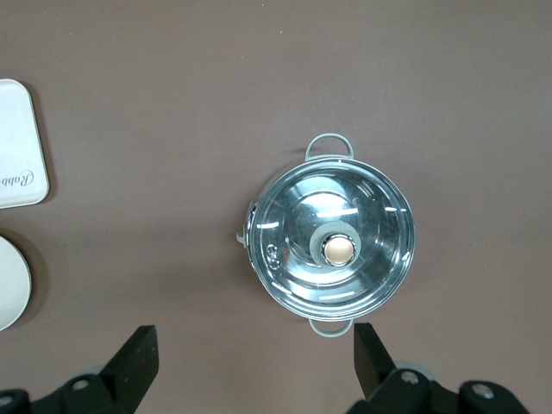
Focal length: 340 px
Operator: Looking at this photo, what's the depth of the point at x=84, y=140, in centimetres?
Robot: About 59.7 cm
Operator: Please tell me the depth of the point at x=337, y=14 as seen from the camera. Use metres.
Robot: About 0.577 m
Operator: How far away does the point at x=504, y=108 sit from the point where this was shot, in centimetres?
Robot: About 59.6 cm
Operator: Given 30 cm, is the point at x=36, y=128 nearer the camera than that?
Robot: No
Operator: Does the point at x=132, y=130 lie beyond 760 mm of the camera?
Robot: No
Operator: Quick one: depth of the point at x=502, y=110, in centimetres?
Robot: About 59.7 cm
